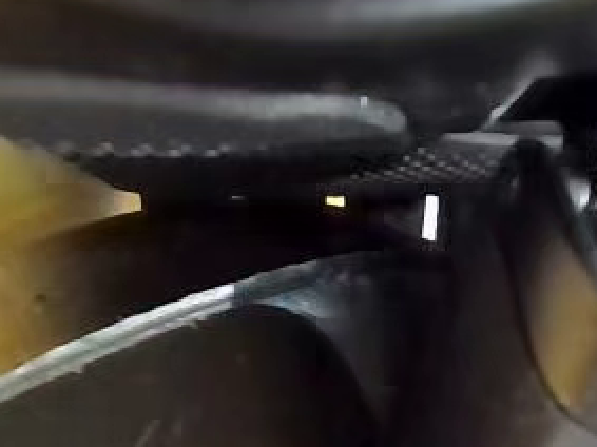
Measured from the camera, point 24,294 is 8 centimetres away.
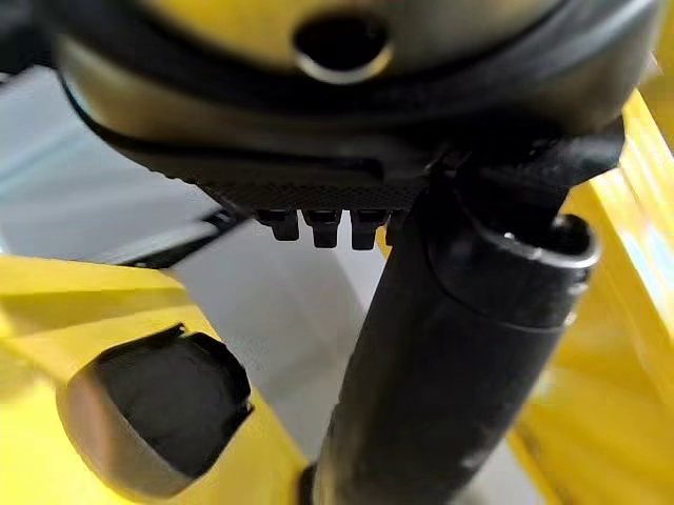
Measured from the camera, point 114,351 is 14 centimetres away.
